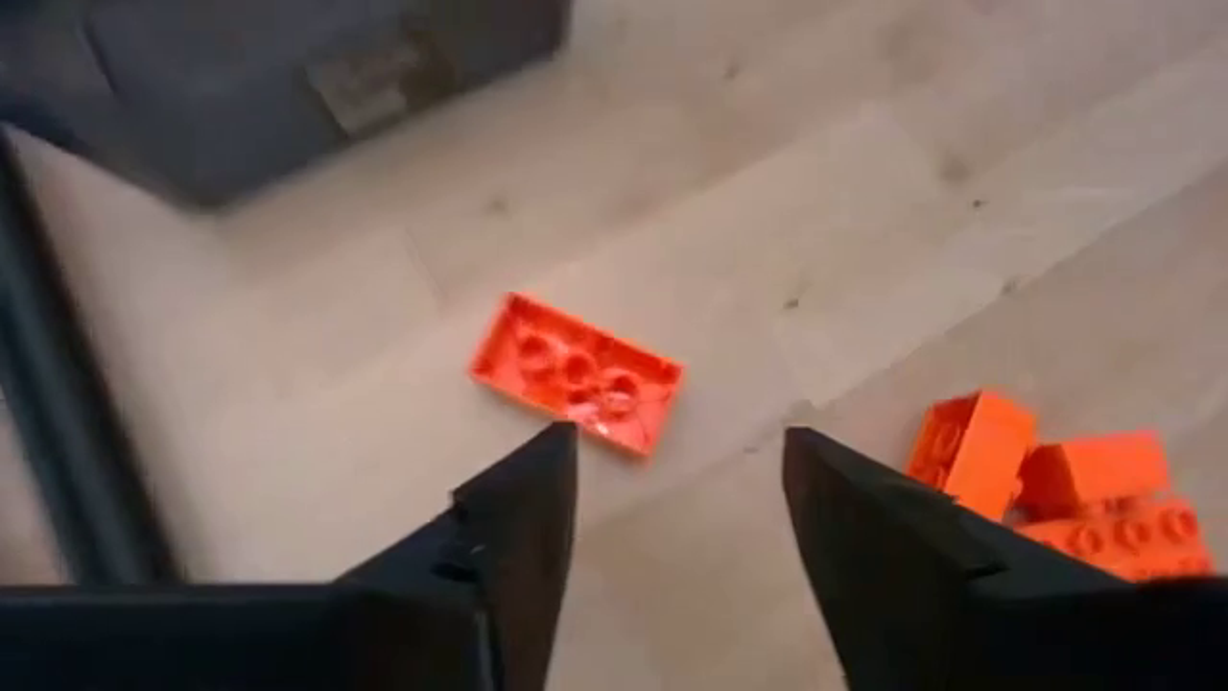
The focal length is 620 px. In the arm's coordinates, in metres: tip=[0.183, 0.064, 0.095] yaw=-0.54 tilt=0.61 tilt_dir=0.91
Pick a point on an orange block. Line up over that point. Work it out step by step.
Orange block: pixel (979, 430)
Spot straight below the gripper: (622, 486)
Error right in the image ≈ 0.110 m
Error up in the image ≈ 0.016 m
Image right, in the arm's axes = (cos(yaw), sin(yaw)) = (cos(-0.54), sin(-0.54)) = (0.858, -0.514)
Image up, in the arm's axes = (-sin(yaw), cos(yaw)) = (0.514, 0.858)
Move = error right * image right + error up * image up = 0.110 * (0.858, -0.514) + 0.016 * (0.514, 0.858) = (0.103, -0.043) m
New position = tip + move = (0.183, 0.064) + (0.103, -0.043) = (0.286, 0.021) m
Distance to move = sqrt(0.103^2 + (-0.043)^2) = 0.112 m
Lined up to begin with (within 0.02 m)? 0.112 >= 0.02, so no
